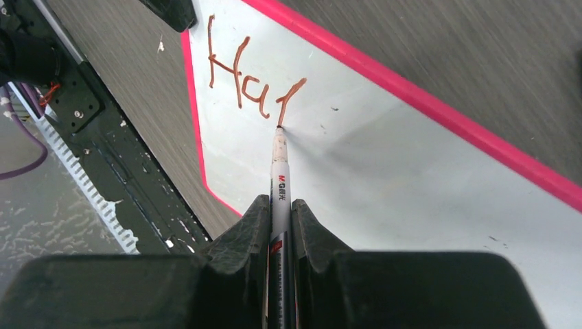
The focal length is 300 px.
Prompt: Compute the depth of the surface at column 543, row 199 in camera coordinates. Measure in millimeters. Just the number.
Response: 115

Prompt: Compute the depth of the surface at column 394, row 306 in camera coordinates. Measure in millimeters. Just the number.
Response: 31

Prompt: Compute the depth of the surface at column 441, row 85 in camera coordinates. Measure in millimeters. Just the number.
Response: 318

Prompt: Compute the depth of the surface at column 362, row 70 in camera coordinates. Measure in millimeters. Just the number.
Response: 119

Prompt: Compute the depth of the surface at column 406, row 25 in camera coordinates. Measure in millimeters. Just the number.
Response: 317

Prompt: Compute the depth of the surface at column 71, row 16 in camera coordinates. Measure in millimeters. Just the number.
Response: 402

